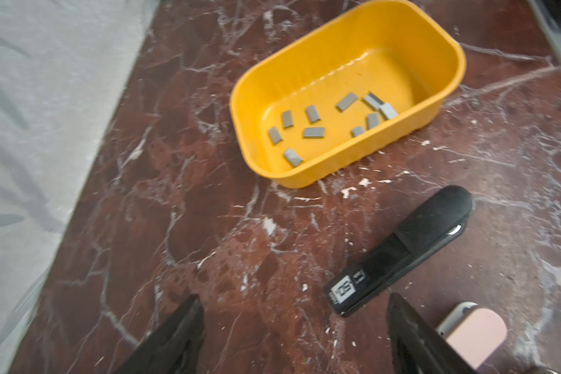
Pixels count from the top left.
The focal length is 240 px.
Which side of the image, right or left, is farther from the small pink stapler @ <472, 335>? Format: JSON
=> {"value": "left"}
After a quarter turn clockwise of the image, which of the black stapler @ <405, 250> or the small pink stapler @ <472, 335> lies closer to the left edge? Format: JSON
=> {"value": "the small pink stapler"}
